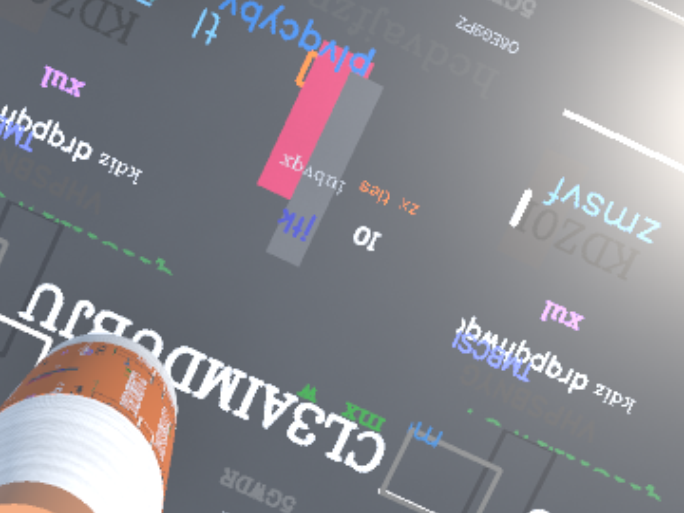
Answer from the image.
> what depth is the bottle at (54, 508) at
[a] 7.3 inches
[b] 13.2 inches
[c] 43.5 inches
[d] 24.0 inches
[a] 7.3 inches
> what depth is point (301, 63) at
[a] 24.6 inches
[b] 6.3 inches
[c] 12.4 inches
[c] 12.4 inches
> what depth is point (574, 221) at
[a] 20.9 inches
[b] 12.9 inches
[b] 12.9 inches
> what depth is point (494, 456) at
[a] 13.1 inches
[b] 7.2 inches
[a] 13.1 inches
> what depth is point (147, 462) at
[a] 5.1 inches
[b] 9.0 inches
[b] 9.0 inches
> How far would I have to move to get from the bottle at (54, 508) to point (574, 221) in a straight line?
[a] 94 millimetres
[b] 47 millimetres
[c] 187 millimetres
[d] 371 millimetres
[c] 187 millimetres
